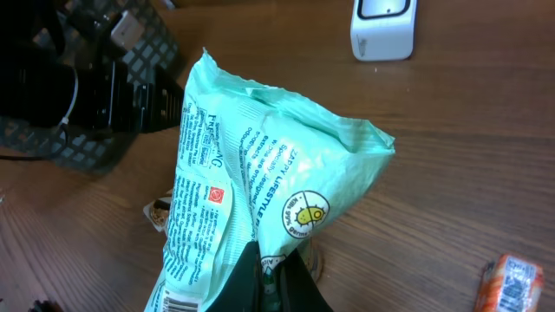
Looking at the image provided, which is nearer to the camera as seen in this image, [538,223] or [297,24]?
[538,223]

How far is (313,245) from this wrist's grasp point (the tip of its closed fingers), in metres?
0.271

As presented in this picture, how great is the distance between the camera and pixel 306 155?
8.0cm

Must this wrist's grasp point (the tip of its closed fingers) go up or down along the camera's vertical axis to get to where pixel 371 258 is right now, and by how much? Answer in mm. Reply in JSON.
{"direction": "down", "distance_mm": 83}

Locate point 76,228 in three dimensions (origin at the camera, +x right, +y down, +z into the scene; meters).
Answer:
(-0.396, 0.147, 0.556)

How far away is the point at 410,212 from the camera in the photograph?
324 mm

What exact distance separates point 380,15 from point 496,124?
0.696ft

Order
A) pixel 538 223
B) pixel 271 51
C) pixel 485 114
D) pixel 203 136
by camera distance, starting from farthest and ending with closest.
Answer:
1. pixel 271 51
2. pixel 485 114
3. pixel 538 223
4. pixel 203 136

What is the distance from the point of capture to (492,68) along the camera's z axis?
36.9 cm

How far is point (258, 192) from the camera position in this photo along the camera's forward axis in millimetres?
83

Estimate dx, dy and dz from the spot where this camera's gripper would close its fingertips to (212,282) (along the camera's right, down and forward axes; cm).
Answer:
(-2.3, 1.3, 1.0)

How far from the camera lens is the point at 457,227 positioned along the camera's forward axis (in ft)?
0.981

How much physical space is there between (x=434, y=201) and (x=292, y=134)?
0.990 feet

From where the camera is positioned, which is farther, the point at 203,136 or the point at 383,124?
the point at 383,124

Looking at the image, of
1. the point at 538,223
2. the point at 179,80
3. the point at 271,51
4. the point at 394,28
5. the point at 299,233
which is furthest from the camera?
the point at 179,80

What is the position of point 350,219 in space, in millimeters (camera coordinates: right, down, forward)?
(94, 80, 348)

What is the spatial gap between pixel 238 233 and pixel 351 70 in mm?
423

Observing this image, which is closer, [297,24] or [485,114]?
[485,114]

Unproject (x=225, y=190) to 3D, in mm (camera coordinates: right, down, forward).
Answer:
(-18, 13, 101)

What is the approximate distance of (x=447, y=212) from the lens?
309mm

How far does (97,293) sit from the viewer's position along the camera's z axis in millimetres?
454

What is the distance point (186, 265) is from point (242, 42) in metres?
0.610

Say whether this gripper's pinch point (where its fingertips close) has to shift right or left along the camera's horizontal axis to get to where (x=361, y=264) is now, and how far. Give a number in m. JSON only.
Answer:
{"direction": "right", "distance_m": 0.098}

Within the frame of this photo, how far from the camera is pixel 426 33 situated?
1.442ft

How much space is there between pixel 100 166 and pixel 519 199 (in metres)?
0.687

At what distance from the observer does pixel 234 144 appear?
0.301 ft
